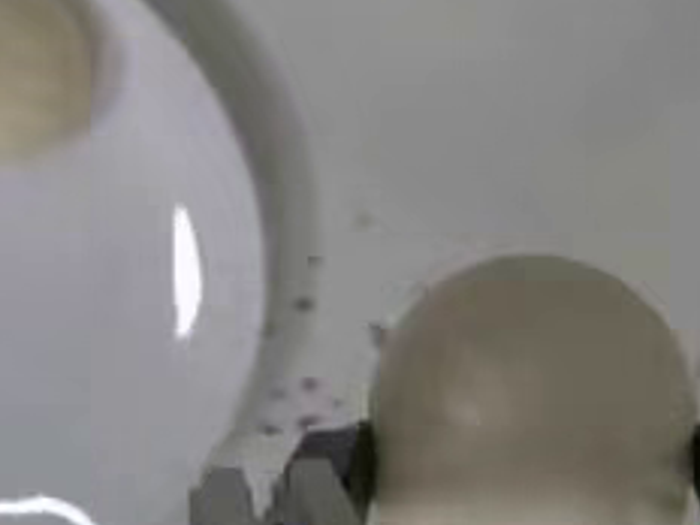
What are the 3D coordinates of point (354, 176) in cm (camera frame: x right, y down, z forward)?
(0.4, -4.5, 51.8)

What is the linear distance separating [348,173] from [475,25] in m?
0.100

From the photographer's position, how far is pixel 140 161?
0.479 m

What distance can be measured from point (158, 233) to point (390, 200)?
119 mm

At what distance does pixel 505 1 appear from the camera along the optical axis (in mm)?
503

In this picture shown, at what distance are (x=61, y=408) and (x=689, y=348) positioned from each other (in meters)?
0.360

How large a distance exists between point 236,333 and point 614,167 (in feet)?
0.734

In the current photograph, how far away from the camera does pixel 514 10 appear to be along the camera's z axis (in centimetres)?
50.6

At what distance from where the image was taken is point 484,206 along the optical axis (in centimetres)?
53.7

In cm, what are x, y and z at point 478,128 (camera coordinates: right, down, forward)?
(6.9, -7.1, 52.3)

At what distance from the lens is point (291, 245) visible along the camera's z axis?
52.0cm

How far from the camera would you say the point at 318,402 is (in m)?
0.548

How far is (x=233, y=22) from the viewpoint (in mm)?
484

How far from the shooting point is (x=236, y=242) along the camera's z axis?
1.666ft

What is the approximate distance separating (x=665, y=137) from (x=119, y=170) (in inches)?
11.50

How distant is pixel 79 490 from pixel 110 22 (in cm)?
23.5

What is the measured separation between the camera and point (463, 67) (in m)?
0.511

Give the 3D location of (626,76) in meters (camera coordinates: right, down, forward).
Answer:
(0.152, -0.102, 0.528)
